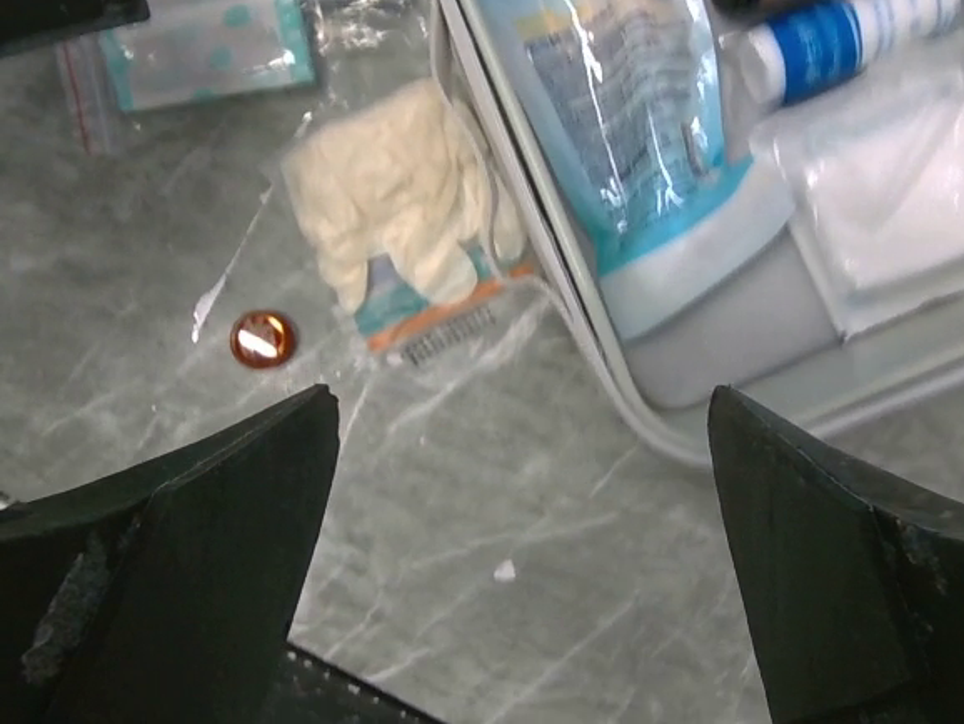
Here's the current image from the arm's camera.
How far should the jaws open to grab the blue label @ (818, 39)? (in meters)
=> 0.031 m.
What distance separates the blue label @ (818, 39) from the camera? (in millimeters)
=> 257 mm.
